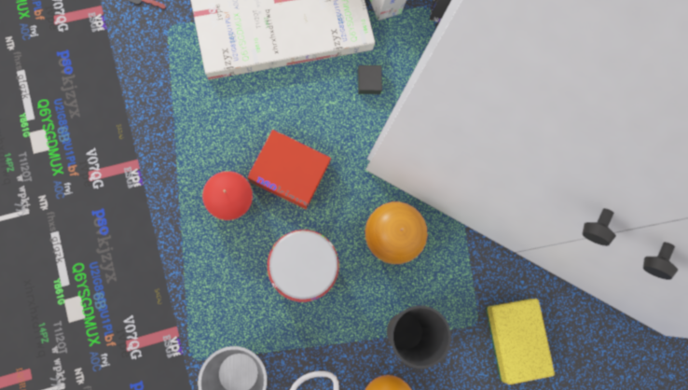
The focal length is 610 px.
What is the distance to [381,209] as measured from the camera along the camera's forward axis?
76.5 cm

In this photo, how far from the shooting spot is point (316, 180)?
792mm

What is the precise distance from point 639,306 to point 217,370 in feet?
1.735

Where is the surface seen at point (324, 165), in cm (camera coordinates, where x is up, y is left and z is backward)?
(3.8, 2.5, -79.6)

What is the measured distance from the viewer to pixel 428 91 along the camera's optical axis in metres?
0.492

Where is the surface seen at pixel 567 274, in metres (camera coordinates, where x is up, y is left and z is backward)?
(-0.104, -0.290, -0.792)

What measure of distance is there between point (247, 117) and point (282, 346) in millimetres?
307

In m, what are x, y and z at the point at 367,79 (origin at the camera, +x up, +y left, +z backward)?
(0.157, -0.032, -0.829)

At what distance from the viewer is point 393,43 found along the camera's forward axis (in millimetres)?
862

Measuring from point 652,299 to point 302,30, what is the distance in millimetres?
551

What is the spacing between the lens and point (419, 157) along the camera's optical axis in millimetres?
659

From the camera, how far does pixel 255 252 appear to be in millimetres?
798

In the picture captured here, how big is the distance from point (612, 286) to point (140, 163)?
2.024ft

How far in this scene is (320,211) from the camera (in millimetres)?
814

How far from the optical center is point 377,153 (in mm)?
727

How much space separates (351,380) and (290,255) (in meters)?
0.214

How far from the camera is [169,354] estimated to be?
137.7 centimetres

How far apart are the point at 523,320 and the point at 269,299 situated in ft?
1.074
